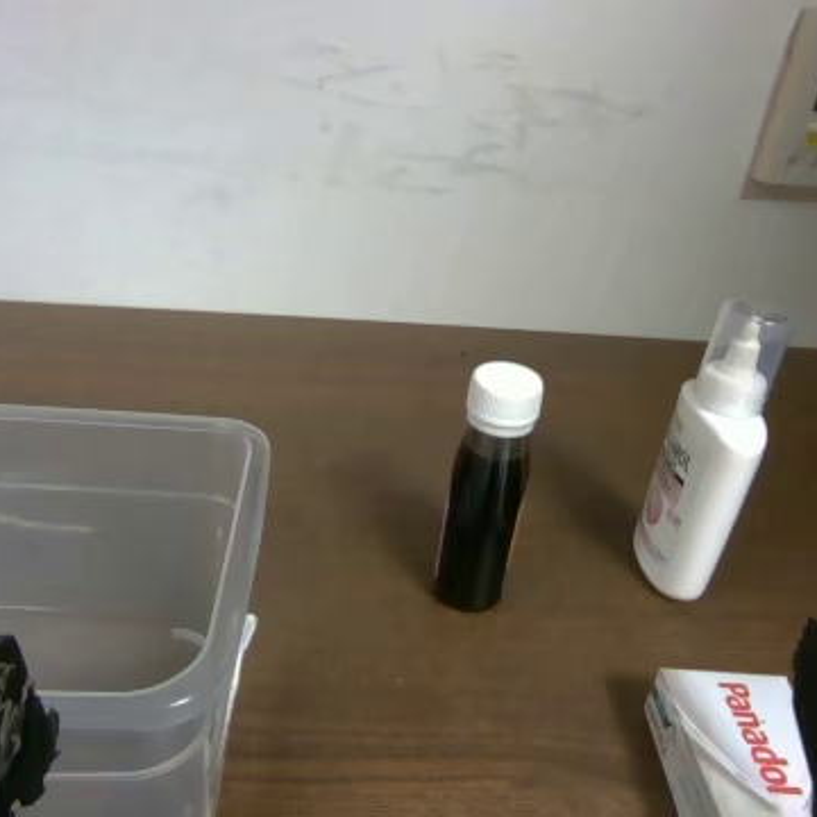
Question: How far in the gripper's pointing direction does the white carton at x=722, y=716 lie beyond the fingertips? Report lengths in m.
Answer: Still 0.124 m.

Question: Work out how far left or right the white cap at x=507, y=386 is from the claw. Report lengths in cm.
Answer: Around 5.0 cm to the right.

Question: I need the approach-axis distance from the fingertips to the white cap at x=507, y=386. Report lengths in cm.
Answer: 20.6 cm along the approach axis.

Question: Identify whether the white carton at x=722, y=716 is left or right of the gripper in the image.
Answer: right

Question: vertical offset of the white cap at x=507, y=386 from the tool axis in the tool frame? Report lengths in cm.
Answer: The up/down move of the end effector in its own frame that lines it up with the white cap at x=507, y=386 is 4.7 cm down.

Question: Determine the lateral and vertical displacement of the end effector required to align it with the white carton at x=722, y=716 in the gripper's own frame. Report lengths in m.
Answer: You'd move 0.123 m to the right and 0.142 m down.

